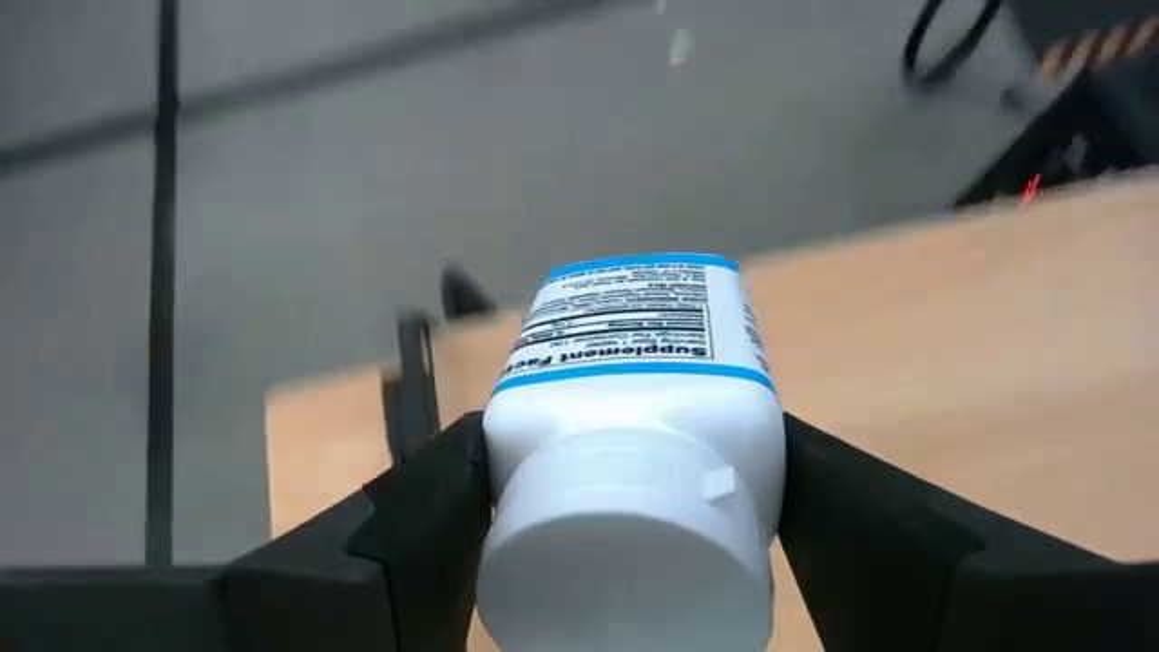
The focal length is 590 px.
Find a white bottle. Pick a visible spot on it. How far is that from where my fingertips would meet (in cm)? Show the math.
Where the fingertips would meet: at (638, 434), depth ≈ 11.0 cm
White bottle: at (634, 435), depth ≈ 7.7 cm
Forward = object depth - fingertip depth = 7.7 - 11.0 = -3.3 cm
Right of the fingertips ≈ -0.3 cm
Down from the fingertips ≈ -0.5 cm
Total distance = √(forward² + right² + down²) = √((-3.3)² + (-0.3)² + (-0.5)²) = 3.4 cm
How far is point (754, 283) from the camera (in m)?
0.29
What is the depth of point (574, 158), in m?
1.34
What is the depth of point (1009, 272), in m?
0.27
